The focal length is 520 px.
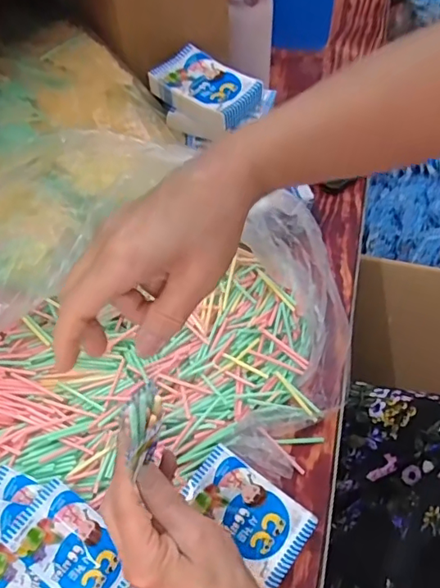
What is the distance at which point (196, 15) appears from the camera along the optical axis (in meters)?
0.634

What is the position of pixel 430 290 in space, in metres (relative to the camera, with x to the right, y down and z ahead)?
(0.289, -0.003, 0.722)

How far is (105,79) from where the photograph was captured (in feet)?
1.952

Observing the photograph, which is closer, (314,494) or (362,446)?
(314,494)

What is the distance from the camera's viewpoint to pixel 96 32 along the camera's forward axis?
2.129 ft

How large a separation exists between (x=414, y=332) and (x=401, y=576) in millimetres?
420

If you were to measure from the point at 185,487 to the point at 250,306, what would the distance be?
19.3 centimetres

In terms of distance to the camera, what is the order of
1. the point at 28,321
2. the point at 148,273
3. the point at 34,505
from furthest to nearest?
the point at 28,321, the point at 34,505, the point at 148,273

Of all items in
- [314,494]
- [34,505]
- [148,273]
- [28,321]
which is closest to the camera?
[148,273]

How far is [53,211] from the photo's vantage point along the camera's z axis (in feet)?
1.684

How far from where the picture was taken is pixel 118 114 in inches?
22.10

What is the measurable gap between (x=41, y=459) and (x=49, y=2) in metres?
0.537

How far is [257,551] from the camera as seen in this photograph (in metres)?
0.414

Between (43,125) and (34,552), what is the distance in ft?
1.369

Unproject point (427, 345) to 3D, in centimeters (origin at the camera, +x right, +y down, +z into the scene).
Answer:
(30.7, 7.8, 77.4)

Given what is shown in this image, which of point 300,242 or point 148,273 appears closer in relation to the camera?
point 148,273

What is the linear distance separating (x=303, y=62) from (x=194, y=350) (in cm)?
55.1

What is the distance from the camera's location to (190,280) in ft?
0.946

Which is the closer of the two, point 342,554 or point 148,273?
point 148,273

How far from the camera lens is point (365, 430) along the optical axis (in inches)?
21.50

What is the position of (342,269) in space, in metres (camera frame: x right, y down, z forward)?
(0.142, -0.027, 0.608)

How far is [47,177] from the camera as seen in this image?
497 mm

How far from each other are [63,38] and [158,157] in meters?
0.239
